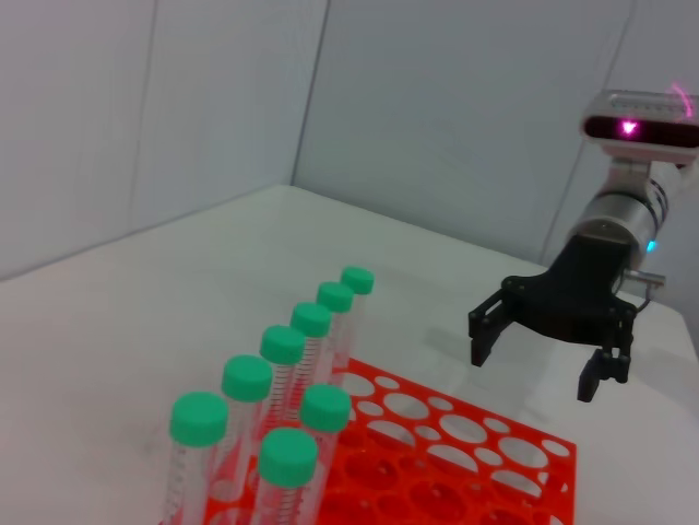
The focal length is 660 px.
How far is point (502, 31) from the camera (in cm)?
86.8
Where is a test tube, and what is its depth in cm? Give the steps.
Position in the image: (200, 412)
Endpoints: (170, 456), (213, 462)
Size in pixels = sqrt((213 - 170)^2 + (462 - 456)^2) = 43 px
Physical size ≈ 1.7 cm
Distance from the camera = focal length * physical size / size in pixels = 660 * 1.7 / 43 = 26.1 cm
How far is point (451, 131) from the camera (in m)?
0.920
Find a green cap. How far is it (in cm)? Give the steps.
Position in the image: (289, 451)
Endpoints: (281, 486), (294, 429)
Size in pixels = sqrt((294 - 281)^2 + (486 - 429)^2) = 58 px
Physical size ≈ 2.0 cm
Distance from the camera = focal length * physical size / size in pixels = 660 * 2.0 / 58 = 22.8 cm
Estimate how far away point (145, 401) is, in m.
0.439
